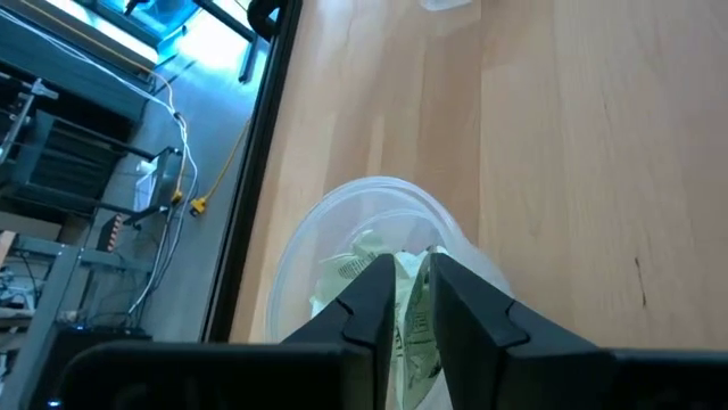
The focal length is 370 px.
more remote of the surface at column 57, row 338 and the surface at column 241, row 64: surface at column 241, row 64
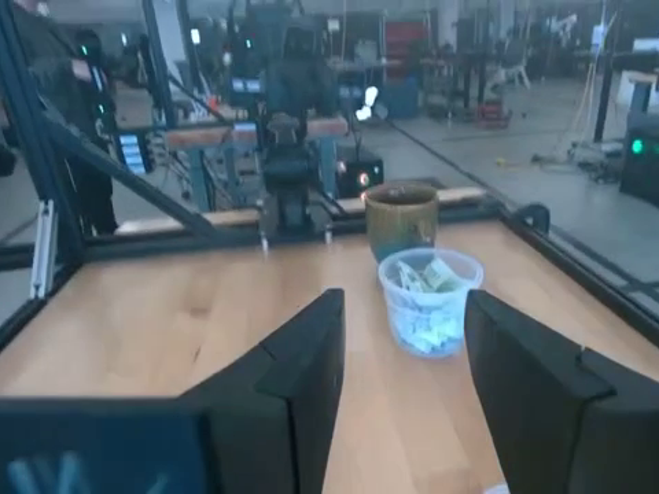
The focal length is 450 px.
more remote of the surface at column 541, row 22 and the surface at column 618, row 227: surface at column 541, row 22
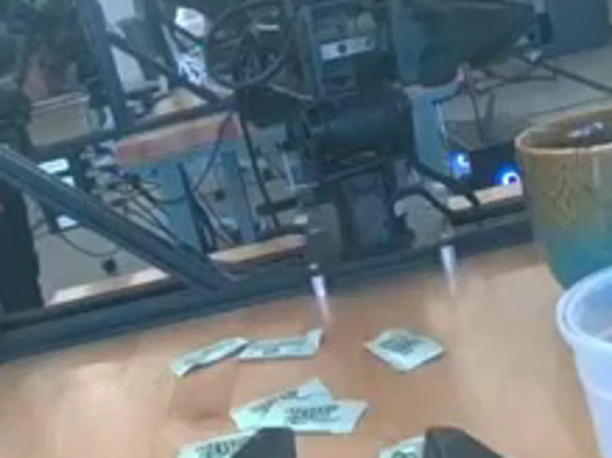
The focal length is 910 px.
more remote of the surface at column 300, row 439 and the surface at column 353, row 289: surface at column 353, row 289
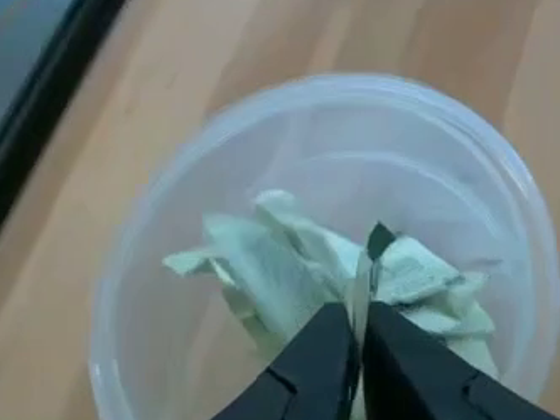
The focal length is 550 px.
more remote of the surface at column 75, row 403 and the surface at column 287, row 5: surface at column 287, row 5
